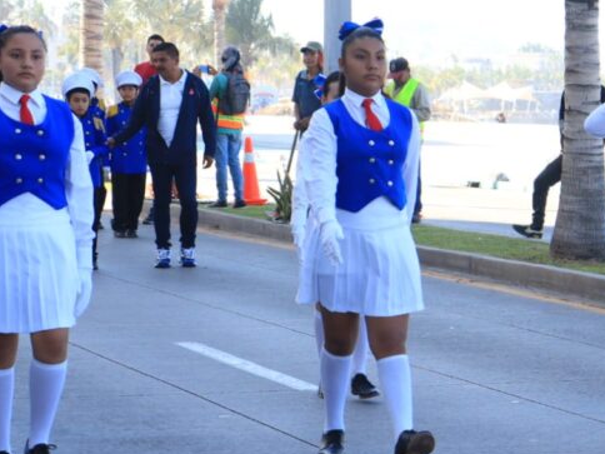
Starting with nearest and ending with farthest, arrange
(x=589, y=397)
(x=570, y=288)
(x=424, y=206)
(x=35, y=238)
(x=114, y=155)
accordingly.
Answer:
(x=35, y=238) → (x=589, y=397) → (x=570, y=288) → (x=114, y=155) → (x=424, y=206)

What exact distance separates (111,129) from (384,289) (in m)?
13.5

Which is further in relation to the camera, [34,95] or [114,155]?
[114,155]

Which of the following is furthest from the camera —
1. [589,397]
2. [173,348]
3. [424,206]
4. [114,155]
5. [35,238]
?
[424,206]

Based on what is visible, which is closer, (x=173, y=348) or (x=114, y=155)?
(x=173, y=348)

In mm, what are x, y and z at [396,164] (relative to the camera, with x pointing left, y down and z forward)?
(-413, -274, 7975)

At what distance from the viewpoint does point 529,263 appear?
16.2 meters

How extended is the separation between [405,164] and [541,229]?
12217mm

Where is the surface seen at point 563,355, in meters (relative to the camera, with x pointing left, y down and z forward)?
(-1.68, 0.83, 11.68)

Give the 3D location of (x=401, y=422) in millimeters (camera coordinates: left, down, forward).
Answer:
(-427, 838, 7823)

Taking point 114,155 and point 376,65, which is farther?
point 114,155

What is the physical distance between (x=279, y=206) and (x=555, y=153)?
30.4m

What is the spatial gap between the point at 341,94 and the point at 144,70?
13.8 metres

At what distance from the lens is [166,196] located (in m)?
17.7

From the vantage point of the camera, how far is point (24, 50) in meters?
7.53

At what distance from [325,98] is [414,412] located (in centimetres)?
418

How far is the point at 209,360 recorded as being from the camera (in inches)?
446

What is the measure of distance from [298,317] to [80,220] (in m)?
6.07

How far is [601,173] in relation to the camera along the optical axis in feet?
54.3

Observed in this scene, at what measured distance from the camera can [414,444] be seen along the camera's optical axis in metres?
7.65

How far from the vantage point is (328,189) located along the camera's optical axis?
7742 mm

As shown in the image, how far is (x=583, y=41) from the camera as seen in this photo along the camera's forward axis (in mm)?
16632

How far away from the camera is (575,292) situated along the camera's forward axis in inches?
599
